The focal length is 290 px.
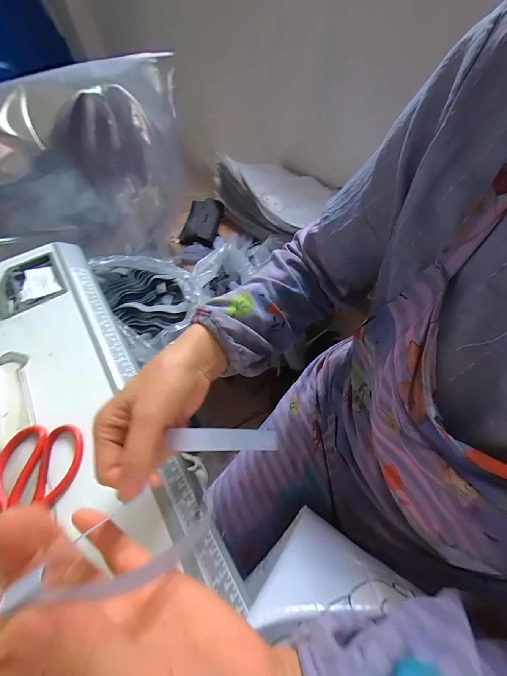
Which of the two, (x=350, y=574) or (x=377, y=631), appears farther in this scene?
(x=350, y=574)

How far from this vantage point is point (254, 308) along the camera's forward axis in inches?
12.23

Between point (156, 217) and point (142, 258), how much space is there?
0.762 ft

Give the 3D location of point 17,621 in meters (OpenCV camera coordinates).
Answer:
(-0.080, 0.096, 0.098)

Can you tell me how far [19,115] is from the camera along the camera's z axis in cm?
60.9

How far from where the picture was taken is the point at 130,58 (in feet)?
1.970

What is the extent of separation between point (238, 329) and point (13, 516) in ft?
0.675

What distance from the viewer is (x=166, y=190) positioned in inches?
41.25

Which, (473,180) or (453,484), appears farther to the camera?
(453,484)

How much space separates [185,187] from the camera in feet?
3.524

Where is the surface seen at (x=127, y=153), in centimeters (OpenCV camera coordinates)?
(-35.9, -52.5, 82.5)

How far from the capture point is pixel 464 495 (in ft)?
0.684

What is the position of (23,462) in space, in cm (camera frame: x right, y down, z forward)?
(-25.2, 13.6, 31.8)

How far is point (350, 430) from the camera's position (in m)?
0.391

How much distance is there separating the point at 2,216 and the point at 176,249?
507 mm

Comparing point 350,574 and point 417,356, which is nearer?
point 417,356

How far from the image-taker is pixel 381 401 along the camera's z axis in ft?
0.896

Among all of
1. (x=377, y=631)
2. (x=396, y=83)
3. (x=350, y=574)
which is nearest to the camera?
(x=377, y=631)

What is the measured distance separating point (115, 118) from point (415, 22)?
0.679m

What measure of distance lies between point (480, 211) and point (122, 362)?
410mm

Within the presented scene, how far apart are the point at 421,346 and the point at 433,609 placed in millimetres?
168

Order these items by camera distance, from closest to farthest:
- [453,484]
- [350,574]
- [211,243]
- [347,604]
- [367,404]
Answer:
[453,484]
[347,604]
[350,574]
[367,404]
[211,243]

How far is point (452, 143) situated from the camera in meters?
0.193
